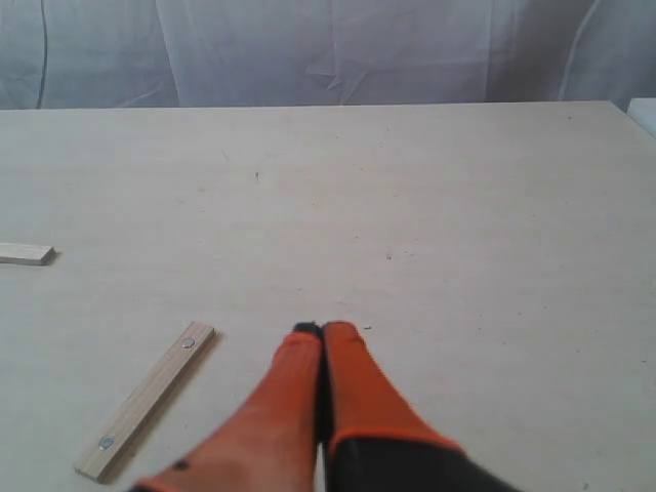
If I'm the end effector, what's the offset to the two-holed stick from my fingertips, in millimetres? Digits only. Count right and up and forward as positive. (-105, -132, +147)
